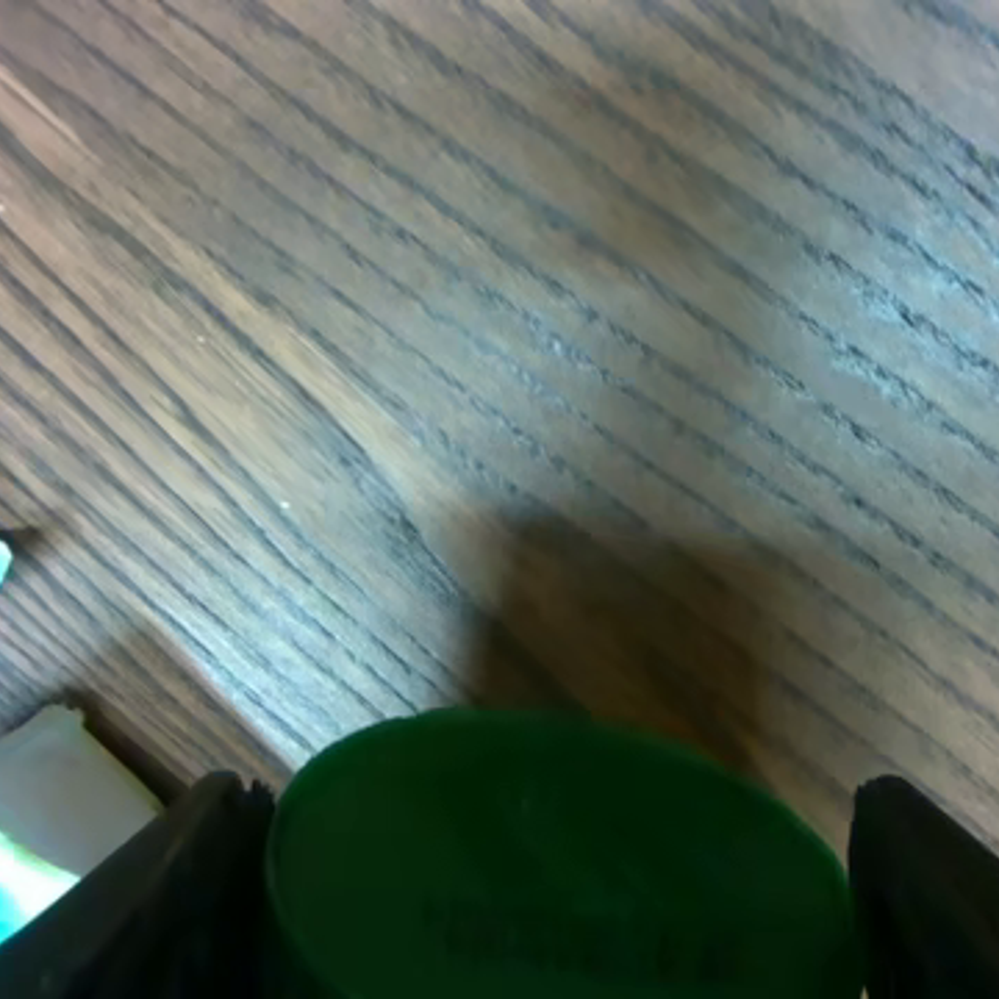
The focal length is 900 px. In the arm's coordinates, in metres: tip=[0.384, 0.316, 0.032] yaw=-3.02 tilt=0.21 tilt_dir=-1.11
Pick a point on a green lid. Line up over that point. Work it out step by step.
Green lid: pixel (520, 856)
Going straight down, the gripper lands at: (581, 824)
Gap right in the picture: about -0.005 m
Gap up in the picture: about 0.002 m
Picture right, in the arm's axes = (cos(yaw), sin(yaw)) = (cos(-3.02), sin(-3.02)) = (-0.993, -0.121)
Picture up, in the arm's axes = (-sin(yaw), cos(yaw)) = (0.121, -0.993)
Move = gap right * picture right + gap up * picture up = -0.005 * (-0.993, -0.121) + 0.002 * (0.121, -0.993) = (0.005, -0.001) m
New position = tip + move = (0.384, 0.316) + (0.005, -0.001) = (0.389, 0.315) m
Length of the move = sqrt(0.005^2 + (-0.001)^2) = 0.005 m
Lined up to begin with (within 0.02 m)? 0.005 < 0.02, so yes
